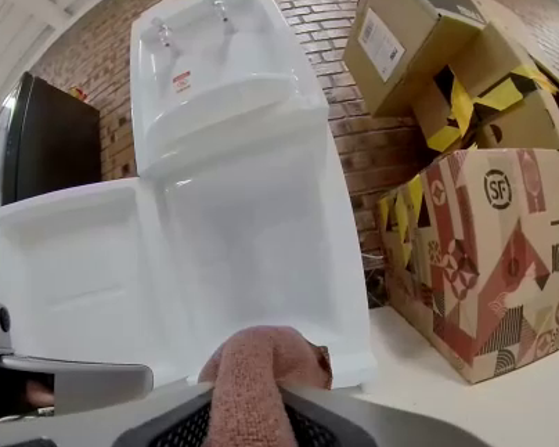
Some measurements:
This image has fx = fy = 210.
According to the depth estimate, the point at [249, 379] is 70mm from the camera.
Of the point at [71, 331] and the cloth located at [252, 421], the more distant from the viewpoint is the point at [71, 331].
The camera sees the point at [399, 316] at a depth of 487mm.
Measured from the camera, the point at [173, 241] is 309mm away.
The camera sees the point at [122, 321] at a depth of 258mm.
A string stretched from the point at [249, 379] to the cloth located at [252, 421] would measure 21mm.
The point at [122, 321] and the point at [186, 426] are 322mm apart.
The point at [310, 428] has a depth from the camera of 51mm.
